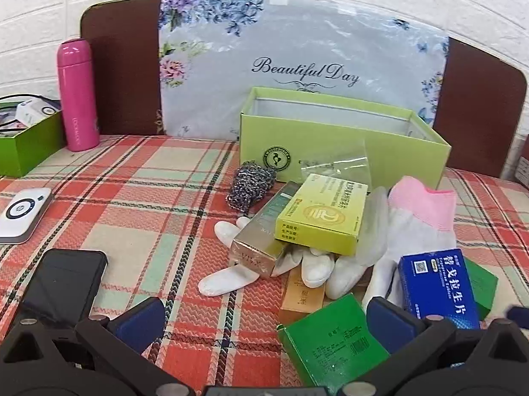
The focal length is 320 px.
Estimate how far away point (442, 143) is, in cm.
37.6
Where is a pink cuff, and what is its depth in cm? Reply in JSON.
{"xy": [418, 215], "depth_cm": 27.9}
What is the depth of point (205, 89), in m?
0.488
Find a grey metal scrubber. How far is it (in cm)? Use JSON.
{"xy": [250, 186], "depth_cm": 34.3}
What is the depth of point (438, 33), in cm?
40.9
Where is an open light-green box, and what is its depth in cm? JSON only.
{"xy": [341, 134], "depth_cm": 36.3}
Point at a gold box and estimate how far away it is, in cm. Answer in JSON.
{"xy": [258, 241], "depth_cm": 25.4}
